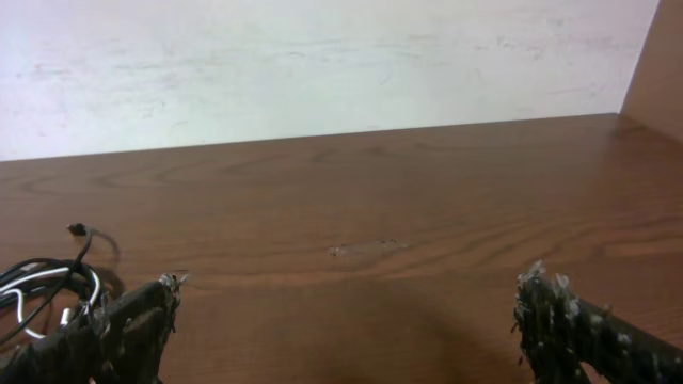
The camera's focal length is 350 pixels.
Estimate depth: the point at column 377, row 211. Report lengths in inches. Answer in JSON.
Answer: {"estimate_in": 16.1}
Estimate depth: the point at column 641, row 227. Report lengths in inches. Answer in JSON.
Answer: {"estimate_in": 14.1}
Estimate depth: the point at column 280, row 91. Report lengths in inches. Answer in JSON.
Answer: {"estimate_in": 22.4}
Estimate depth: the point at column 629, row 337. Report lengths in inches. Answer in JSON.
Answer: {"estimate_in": 2.5}
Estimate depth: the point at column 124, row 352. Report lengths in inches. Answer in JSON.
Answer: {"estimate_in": 3.1}
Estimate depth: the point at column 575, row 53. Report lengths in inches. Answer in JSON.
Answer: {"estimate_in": 22.3}
